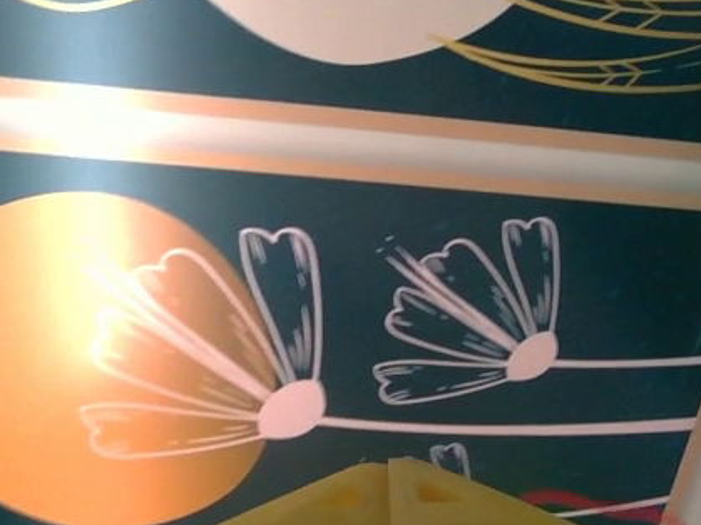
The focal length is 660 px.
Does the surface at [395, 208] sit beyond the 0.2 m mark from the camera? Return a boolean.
true
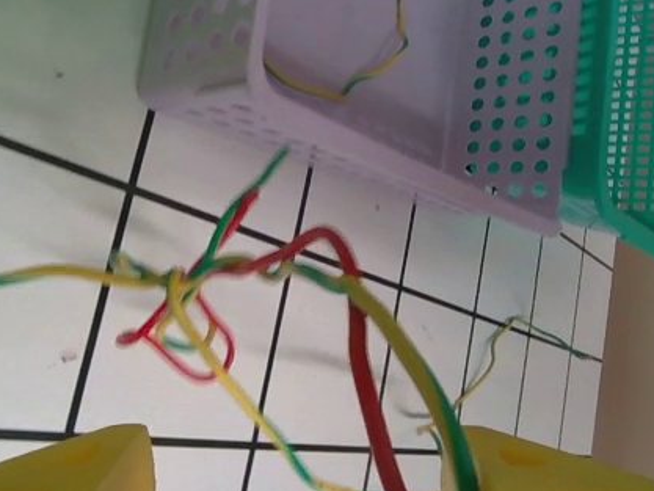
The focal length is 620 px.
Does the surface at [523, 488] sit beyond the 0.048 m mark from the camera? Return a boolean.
true
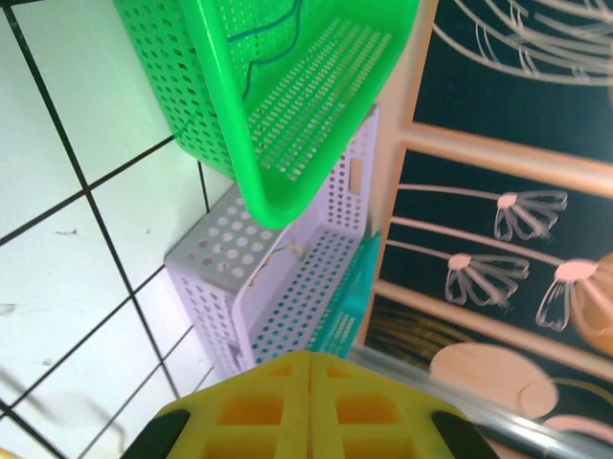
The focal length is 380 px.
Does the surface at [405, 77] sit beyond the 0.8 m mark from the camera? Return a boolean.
false
